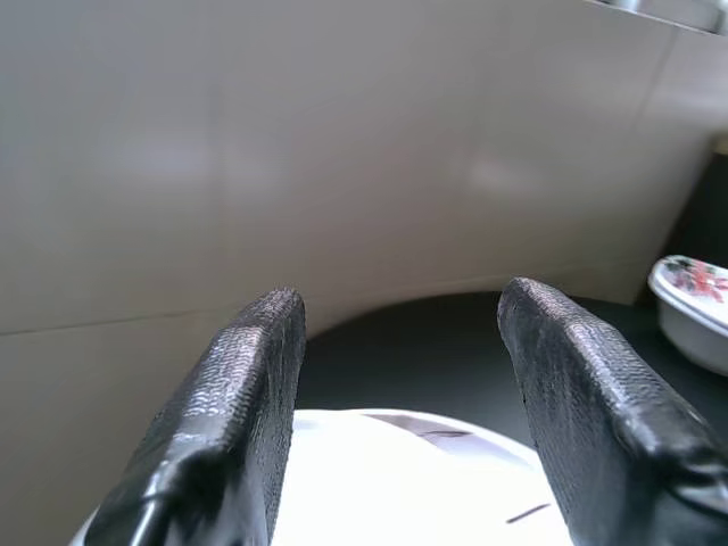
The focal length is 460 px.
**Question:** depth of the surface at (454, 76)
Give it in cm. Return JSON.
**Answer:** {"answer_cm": 33.5}

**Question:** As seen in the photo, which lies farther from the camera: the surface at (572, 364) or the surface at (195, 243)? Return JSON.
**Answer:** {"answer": "surface at (195, 243)"}

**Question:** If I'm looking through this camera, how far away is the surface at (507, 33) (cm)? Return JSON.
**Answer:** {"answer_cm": 34.0}

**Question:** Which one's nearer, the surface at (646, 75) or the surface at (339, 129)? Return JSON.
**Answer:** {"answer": "surface at (339, 129)"}

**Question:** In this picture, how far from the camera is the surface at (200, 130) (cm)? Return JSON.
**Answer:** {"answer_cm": 27.2}

